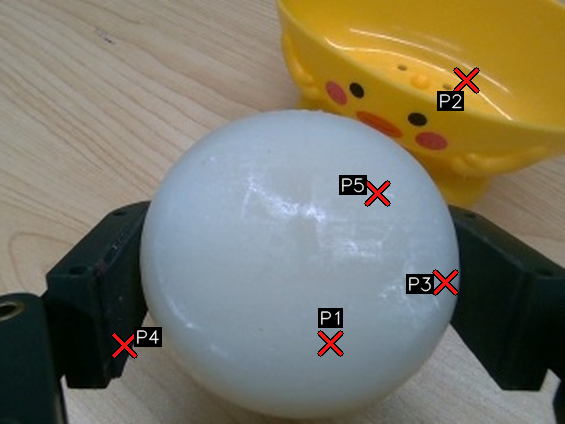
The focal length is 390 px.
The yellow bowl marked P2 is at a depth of 6.5 inches.
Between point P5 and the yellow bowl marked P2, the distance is 4.7 inches.
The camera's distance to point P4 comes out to 2.9 inches.
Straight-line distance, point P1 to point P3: 1.0 inches.
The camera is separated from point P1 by 2.6 inches.
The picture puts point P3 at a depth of 2.9 inches.
